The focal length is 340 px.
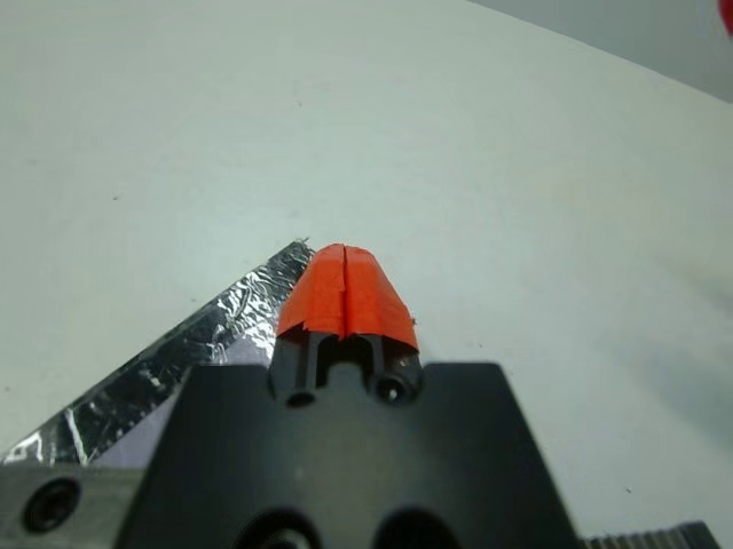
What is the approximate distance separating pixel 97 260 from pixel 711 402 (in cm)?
27.7

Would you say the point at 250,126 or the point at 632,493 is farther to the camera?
the point at 250,126

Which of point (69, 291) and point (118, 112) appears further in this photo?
point (118, 112)

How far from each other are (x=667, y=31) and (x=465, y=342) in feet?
2.094

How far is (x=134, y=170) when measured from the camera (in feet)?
0.536

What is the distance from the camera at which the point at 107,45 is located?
0.233 metres

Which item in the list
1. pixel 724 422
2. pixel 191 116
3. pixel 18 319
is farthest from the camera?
pixel 191 116

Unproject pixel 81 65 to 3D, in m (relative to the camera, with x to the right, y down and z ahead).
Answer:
(-0.164, -0.139, 0.211)

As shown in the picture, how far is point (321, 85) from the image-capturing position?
0.263 metres

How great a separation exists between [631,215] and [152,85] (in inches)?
13.15

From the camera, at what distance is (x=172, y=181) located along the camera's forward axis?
0.164 meters

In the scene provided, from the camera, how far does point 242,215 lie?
160 mm

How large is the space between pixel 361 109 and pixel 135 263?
19.4 cm

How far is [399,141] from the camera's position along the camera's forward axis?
0.235 m

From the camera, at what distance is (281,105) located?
231mm

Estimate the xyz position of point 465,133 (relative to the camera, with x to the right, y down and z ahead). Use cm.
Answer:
(9.4, -12.0, 26.6)

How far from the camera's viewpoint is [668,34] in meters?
0.457
